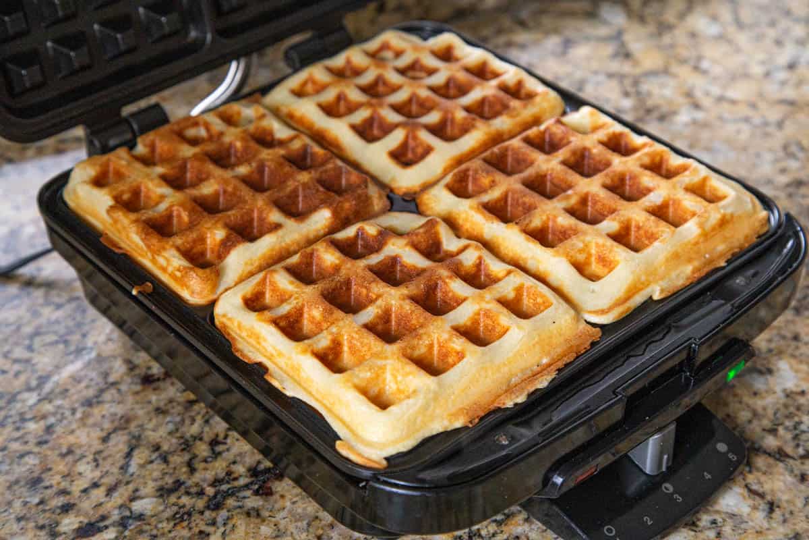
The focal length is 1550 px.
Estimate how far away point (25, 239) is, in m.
0.769
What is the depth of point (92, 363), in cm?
69.2
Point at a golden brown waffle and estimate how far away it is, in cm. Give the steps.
Position in the image: (401, 332)
Edge pixels: (217, 325), (595, 338)
Size in the image = sqrt((595 - 217)^2 + (338 - 325)^2) = 378 px
True size ≈ 14.4 cm
Depth = focal length * true size / size in the image = 1550 * 14.4 / 378 = 59.0 cm
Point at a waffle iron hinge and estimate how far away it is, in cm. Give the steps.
Position in the image: (122, 129)
Edge pixels: (85, 142), (165, 113)
Size in the image = sqrt((165 - 85)^2 + (142 - 113)^2) = 85 px
True size ≈ 3.8 cm
Depth = focal length * true size / size in the image = 1550 * 3.8 / 85 = 69.3 cm
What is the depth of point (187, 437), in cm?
65.2
